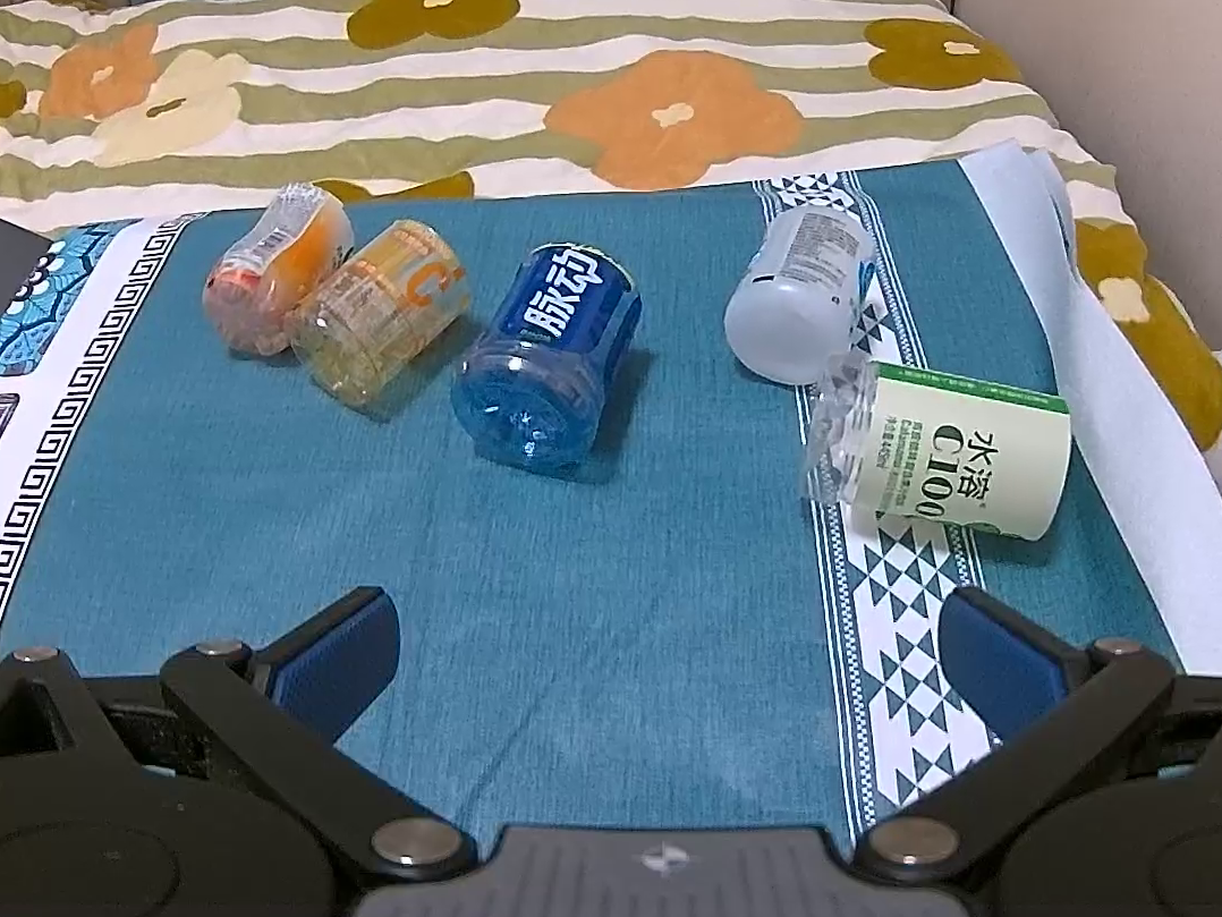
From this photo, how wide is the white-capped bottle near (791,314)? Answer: around 5.4 cm
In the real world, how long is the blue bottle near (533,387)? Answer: around 10.4 cm
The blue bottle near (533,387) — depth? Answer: around 34.0 cm
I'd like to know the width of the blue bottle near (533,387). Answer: around 5.8 cm
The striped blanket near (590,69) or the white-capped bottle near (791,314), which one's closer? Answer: the white-capped bottle
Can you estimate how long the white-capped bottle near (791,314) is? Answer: around 9.1 cm
